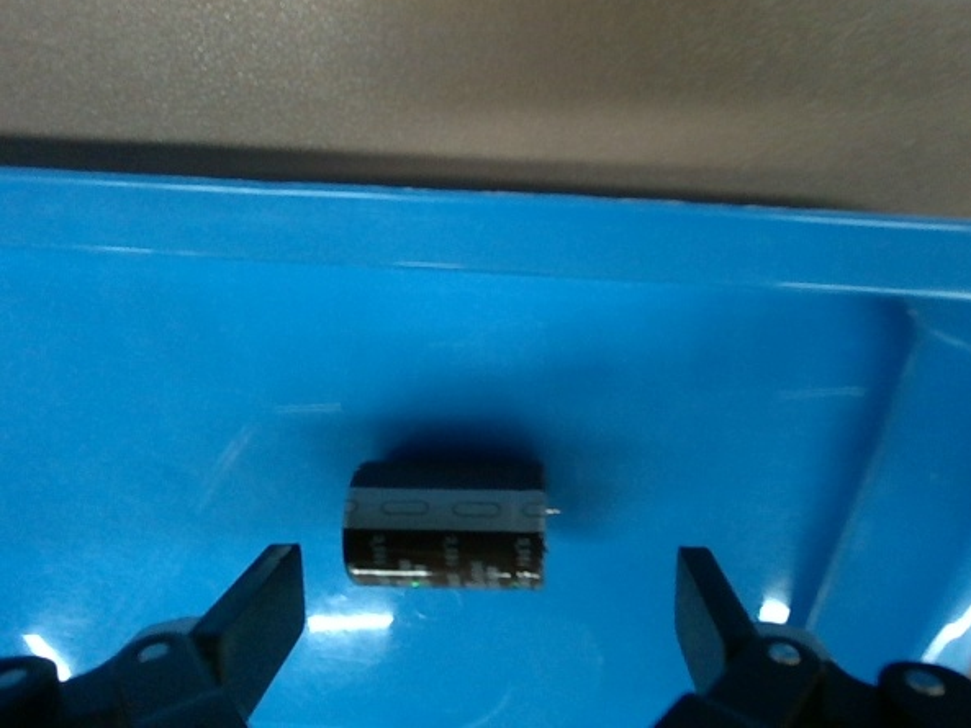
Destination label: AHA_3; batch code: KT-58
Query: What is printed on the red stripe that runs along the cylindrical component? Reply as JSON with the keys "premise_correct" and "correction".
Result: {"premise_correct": false, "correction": "The stripe along the component is grey, not red, and it is marked with elongated rounded outlines."}
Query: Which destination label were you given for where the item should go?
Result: The destination label is AHA_3.
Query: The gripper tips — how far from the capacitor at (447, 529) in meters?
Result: Distance is 0.030 m.
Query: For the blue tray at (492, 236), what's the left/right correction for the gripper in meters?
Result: 0.004 m to the right, more or less.
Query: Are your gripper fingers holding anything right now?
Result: No, they are empty.
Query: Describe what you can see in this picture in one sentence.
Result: A dark cylindrical capacitor with a grey stripe lies on its side in a shiny blue tray, with two black gripper fingers reaching in from the bottom of the view and a brownish-grey surface beyond the tray's edge.
